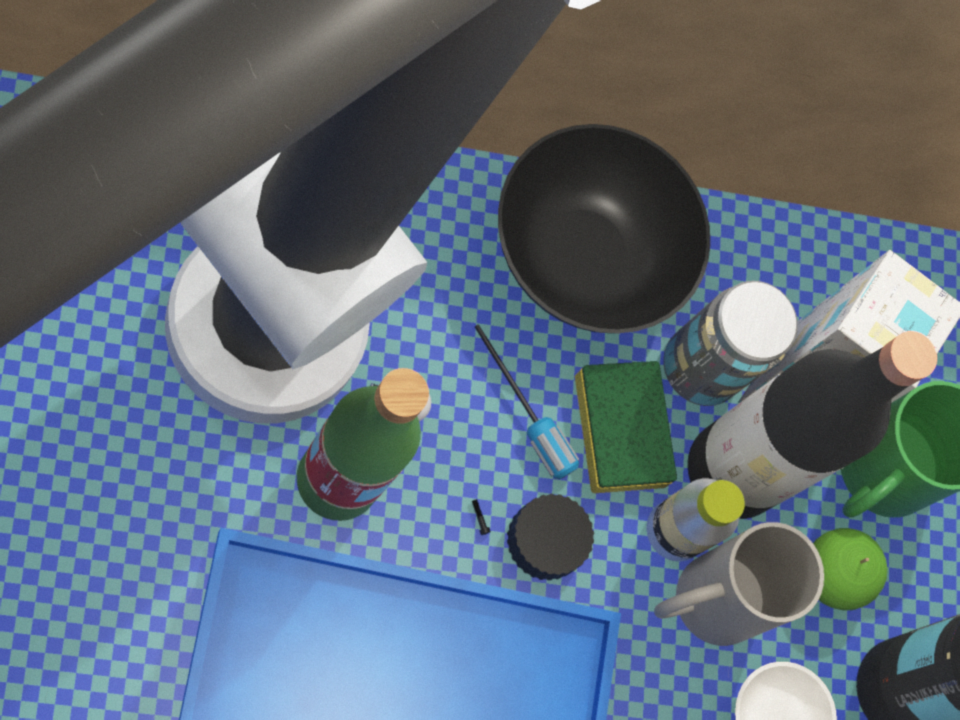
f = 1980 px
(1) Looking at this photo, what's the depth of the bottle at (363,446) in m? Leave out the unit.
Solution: 1.24
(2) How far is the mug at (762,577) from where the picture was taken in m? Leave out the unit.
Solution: 1.44
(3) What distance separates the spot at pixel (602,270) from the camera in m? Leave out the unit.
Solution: 1.49
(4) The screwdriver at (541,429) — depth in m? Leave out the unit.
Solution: 1.42
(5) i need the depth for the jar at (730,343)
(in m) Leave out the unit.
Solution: 1.37
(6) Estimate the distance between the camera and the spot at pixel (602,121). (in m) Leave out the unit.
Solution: 1.83
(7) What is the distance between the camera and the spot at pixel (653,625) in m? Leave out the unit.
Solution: 1.42
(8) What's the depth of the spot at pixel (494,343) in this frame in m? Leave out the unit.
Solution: 1.46
